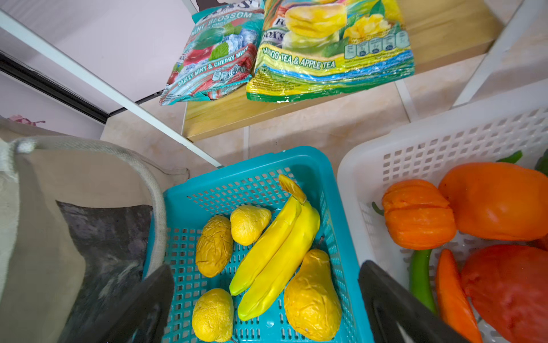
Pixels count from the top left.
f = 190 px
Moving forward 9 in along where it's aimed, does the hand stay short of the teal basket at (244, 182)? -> no
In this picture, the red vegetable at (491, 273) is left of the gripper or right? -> right
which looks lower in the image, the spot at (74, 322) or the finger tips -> the spot at (74, 322)
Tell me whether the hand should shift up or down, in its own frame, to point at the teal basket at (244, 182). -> down
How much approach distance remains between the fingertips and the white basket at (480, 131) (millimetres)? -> roughly 106 mm
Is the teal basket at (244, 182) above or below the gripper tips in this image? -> above
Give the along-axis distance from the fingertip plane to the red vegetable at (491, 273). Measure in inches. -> roughly 1.6 in
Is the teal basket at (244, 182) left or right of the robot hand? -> left
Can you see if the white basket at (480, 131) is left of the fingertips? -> no
